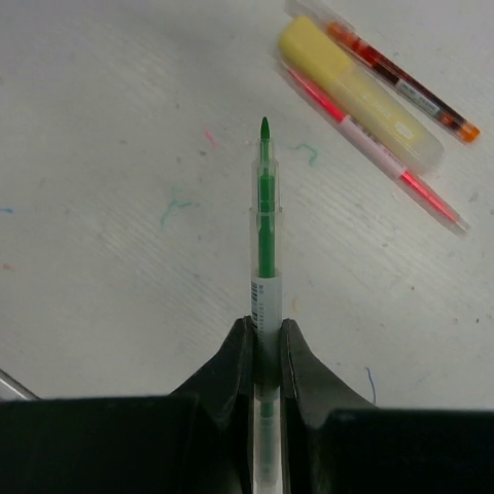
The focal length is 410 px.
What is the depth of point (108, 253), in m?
0.254
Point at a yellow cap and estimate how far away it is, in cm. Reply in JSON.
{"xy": [305, 45], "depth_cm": 23.2}
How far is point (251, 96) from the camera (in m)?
0.250
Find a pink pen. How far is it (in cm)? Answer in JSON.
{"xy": [376, 151], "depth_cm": 24.3}
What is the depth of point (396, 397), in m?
0.256
